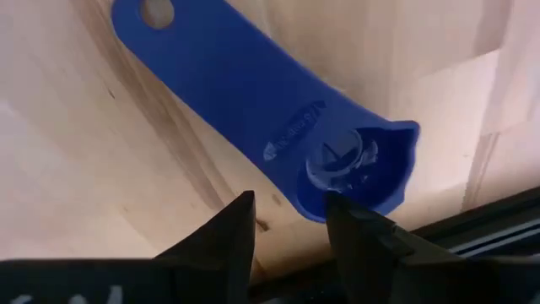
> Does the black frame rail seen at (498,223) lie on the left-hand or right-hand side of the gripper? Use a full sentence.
Aligning the TCP with the black frame rail seen at (498,223) requires a shift to the right.
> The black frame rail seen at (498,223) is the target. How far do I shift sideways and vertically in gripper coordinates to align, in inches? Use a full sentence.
To center the black frame rail seen at (498,223) on the tool axis, the gripper moves 5.9 inches right and 2.2 inches down.
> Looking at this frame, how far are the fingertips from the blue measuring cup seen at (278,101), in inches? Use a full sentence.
The distance separating the blue measuring cup seen at (278,101) from the fingertips is 1.6 inches.
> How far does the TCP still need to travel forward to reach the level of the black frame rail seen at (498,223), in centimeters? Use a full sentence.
The approach-axis offset between the TCP and the black frame rail seen at (498,223) is 6.3 centimeters.
